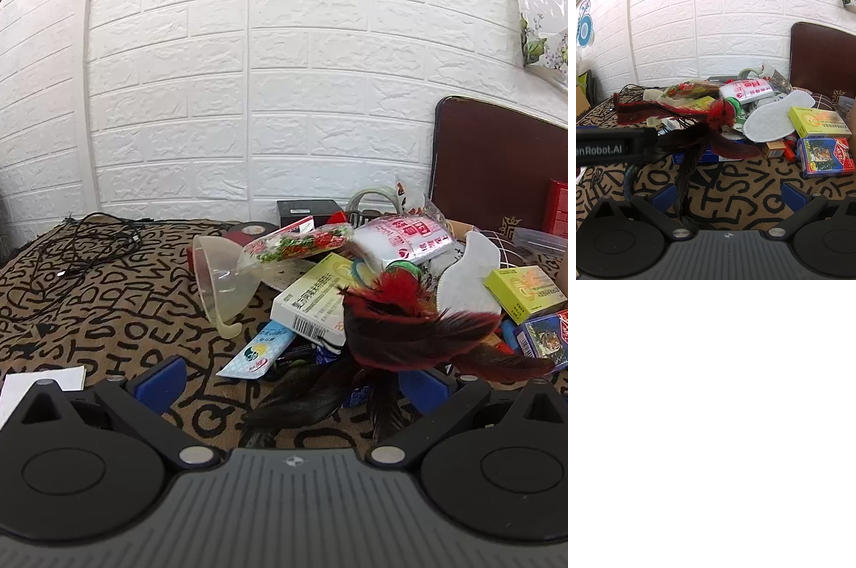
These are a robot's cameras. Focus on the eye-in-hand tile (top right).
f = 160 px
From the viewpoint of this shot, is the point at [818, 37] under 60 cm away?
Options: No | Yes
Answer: Yes
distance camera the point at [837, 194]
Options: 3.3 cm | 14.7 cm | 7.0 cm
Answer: 14.7 cm
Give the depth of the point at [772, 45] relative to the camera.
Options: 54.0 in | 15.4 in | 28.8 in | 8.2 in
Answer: 15.4 in
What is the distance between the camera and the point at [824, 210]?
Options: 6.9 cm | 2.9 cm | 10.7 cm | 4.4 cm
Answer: 6.9 cm
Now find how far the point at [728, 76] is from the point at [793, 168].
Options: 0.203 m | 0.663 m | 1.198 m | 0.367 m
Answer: 0.367 m
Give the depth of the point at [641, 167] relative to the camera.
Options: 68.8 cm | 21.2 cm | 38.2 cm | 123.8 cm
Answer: 21.2 cm
